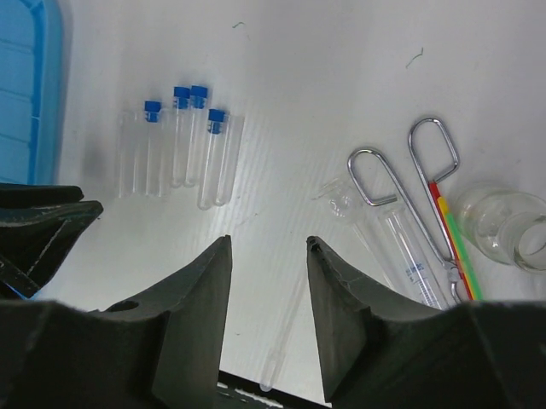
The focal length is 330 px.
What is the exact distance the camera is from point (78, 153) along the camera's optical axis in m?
0.30

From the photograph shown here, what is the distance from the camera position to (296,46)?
0.25 metres

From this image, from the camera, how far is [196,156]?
28.4cm

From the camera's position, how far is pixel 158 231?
305 mm

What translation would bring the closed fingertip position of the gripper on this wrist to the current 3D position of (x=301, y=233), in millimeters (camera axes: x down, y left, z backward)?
(7, -26, -131)

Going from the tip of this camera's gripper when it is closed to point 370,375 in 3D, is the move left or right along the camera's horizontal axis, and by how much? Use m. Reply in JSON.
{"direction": "right", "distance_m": 0.020}

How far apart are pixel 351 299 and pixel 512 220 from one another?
16.3 centimetres

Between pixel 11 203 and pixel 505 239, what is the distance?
1.065 feet

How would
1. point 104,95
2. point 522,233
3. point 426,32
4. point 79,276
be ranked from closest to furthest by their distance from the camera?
point 522,233 < point 426,32 < point 104,95 < point 79,276

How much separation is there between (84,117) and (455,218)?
0.32 m

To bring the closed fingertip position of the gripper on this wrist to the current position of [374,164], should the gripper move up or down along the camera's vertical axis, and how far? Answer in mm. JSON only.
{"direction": "up", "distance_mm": 49}

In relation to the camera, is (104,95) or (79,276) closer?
(104,95)

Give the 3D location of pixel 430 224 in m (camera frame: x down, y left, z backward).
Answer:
(0.015, -0.123, -0.259)

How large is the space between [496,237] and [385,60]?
144 mm

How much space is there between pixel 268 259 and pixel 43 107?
244mm

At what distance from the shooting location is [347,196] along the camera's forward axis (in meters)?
0.27

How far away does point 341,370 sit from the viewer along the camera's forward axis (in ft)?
0.25

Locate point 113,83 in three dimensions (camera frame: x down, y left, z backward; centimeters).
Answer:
(-10.6, 13.8, -28.6)

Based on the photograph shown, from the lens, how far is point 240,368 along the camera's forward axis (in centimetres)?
31.7

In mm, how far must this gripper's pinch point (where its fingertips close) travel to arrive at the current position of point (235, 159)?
144

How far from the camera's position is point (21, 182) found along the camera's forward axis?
315mm

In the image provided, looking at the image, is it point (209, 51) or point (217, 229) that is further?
point (217, 229)

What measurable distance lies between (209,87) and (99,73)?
102 mm

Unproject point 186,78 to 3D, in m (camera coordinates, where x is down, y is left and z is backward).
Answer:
(-0.105, 0.072, -0.274)

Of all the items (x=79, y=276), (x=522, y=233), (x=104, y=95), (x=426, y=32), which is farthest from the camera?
(x=79, y=276)

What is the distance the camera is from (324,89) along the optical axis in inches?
10.07
